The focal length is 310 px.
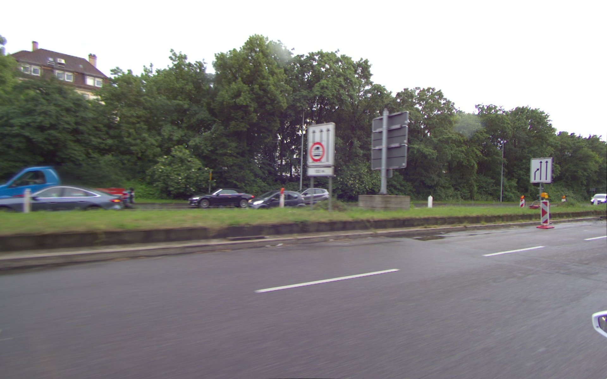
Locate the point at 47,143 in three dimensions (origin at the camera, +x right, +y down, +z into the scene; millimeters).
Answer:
(-19031, -3453, 22947)

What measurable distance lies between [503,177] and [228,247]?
180 feet

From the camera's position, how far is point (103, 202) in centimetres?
1329

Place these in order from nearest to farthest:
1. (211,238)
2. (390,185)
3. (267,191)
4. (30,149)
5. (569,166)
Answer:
(211,238) < (30,149) < (267,191) < (390,185) < (569,166)

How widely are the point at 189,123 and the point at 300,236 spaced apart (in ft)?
87.5

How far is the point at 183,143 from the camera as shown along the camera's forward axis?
91.0 ft

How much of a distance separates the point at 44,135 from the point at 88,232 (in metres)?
21.4

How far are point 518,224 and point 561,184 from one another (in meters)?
65.3

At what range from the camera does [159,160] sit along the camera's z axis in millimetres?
26815

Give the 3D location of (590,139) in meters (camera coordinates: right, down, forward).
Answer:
(62.53, -11.04, 68.41)

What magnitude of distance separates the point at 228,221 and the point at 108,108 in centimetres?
2655

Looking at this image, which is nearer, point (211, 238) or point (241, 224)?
point (211, 238)

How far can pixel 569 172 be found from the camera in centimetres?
6457

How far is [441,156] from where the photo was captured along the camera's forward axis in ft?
127

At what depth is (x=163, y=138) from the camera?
28.8 meters

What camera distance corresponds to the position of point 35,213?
33.4 ft

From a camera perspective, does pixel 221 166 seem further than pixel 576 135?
No

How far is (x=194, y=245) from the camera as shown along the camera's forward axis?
7.72 metres

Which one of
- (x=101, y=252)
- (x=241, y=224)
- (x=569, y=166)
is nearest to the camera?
(x=101, y=252)

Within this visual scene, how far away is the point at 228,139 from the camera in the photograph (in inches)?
1173

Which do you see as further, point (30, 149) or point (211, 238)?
point (30, 149)

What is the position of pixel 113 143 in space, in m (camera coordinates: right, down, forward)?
(-17.43, -4.22, 28.18)

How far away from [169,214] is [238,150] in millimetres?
19931
